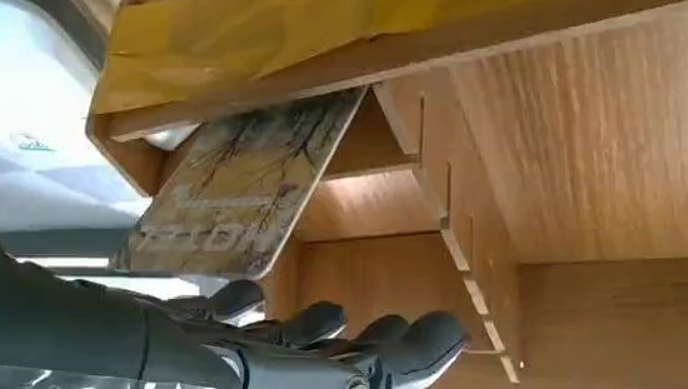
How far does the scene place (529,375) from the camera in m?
0.22

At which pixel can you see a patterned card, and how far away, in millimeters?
(245, 190), 134 millimeters

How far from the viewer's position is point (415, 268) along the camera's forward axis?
23.8cm

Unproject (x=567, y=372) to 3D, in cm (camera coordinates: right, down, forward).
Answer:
(8.8, 7.0, 21.7)

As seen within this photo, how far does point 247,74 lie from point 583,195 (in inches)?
5.12

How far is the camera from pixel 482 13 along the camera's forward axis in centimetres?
11.9

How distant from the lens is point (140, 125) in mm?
166

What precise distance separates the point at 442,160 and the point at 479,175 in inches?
1.57

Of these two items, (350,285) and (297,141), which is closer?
(297,141)

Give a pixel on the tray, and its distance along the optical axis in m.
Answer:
(652, 139), 0.175 m

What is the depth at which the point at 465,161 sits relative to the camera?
7.09 inches

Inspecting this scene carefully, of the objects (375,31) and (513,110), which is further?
(513,110)

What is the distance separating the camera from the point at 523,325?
23.1 cm

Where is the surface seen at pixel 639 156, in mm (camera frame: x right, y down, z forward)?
(97, -12, 182)

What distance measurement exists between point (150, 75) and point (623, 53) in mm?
140

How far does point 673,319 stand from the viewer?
8.13 inches

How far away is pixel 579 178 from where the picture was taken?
19.5cm

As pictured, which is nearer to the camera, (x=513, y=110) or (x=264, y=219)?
(x=264, y=219)

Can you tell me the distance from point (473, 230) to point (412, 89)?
0.06m
